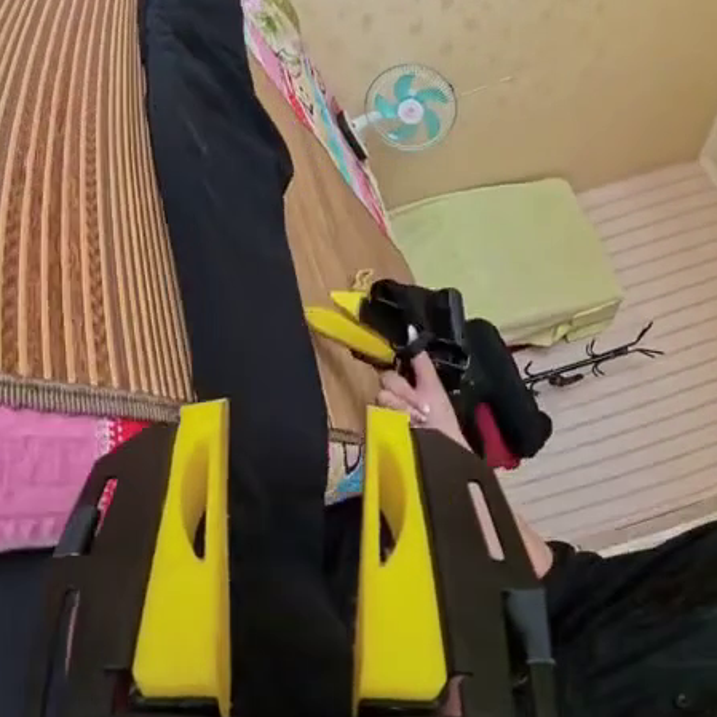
<question>Can you measure point (626,492) to point (660,211) (feet)? Just the number.</question>
<answer>6.0</answer>
<question>Give an estimate of the distance between point (633,152) and point (415,66). Measure in feet. Just the number.</question>
<answer>6.0</answer>
<question>what is distance between point (642,428) and point (534,489)
Measure in feet. Just the number.</question>
<answer>2.5</answer>
<question>Guess how far point (642,428) is from the lens. Measure in feet. Just the number.</question>
<answer>8.0</answer>
<question>Where along the depth axis is point (660,211), counting from the camera (feet)? Just the number.</question>
<answer>8.6</answer>
<question>Would point (415,66) be farther from the viewpoint than point (633,152)? Yes or no?</question>
<answer>no</answer>
<question>Estimate the distance between the camera and point (534,489). Measure in feet. Just the number.</question>
<answer>8.3</answer>
<question>Is the separation between point (567,353) and the camera under 19ft? Yes or no?</question>
<answer>yes</answer>
